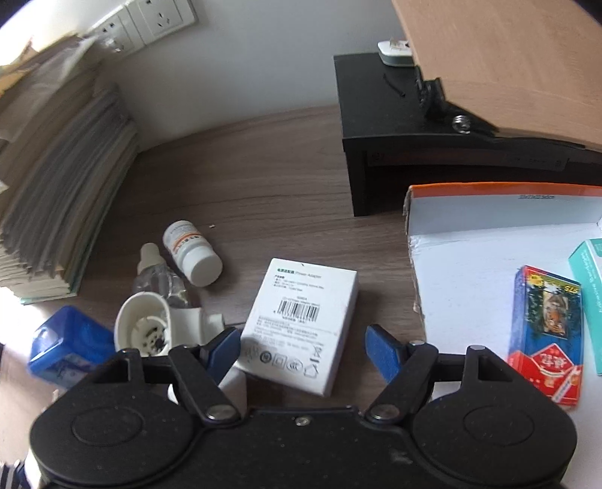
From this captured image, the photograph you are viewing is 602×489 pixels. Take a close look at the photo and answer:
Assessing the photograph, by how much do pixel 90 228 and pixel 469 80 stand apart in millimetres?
406

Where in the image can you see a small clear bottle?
(157, 271)

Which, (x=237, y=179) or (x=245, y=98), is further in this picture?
(x=245, y=98)

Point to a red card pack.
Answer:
(545,331)

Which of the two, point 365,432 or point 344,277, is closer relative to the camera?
point 365,432

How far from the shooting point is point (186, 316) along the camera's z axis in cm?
15.0

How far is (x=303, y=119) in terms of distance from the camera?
1.021 feet

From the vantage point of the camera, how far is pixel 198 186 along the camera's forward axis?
0.285 meters

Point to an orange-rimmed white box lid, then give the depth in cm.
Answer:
[470, 263], 17.0 cm

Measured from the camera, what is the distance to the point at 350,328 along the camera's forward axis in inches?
6.71

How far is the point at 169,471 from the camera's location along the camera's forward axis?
1.42 inches

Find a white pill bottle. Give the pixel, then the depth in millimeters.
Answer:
[191,251], 193 millimeters

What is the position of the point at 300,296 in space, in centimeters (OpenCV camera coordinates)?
(-0.1, 1.9, 15.3)

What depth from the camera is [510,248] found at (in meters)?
0.166

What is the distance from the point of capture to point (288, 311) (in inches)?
5.95

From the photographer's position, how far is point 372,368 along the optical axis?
0.507 ft

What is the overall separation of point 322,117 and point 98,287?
0.323 m

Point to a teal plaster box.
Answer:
(589, 271)

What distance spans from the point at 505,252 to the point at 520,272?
2.3cm

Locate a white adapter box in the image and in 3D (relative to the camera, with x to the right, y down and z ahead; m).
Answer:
(301,324), at (-0.001, 0.032, 0.144)

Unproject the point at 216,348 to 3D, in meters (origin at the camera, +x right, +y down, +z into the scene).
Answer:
(-0.032, 0.032, 0.098)

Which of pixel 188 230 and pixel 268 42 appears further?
pixel 268 42

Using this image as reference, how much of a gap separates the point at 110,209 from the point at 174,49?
0.771ft
